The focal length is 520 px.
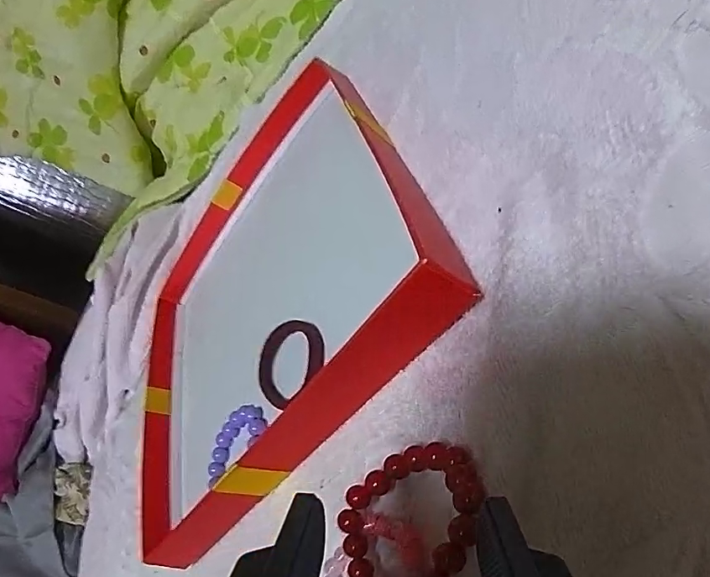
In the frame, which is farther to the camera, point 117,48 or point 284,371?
point 117,48

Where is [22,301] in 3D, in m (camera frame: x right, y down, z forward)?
(-0.730, -0.003, 0.963)

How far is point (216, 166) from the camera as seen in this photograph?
2.124 feet

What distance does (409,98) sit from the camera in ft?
0.939

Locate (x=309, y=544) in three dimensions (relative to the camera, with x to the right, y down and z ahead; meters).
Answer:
(-0.010, 0.052, 0.097)

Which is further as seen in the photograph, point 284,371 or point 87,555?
point 87,555

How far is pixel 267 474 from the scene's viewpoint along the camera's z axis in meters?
0.228

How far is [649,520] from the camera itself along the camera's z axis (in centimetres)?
10.2

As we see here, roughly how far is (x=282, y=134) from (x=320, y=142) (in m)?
0.061

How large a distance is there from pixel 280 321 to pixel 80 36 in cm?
76.6

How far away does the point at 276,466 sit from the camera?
0.225 m

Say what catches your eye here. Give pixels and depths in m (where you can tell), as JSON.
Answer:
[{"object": "red tray", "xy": [386, 335], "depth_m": 0.185}, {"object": "red bead bracelet", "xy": [411, 525]}, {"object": "purple bead bracelet", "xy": [234, 430]}, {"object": "dark brown bangle", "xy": [290, 361]}]

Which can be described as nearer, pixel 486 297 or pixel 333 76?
pixel 486 297

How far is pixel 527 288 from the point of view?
168 millimetres

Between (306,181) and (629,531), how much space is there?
28.5 cm

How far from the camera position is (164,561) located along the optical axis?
0.276m

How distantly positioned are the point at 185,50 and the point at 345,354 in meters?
0.742

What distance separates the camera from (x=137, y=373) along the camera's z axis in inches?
25.94
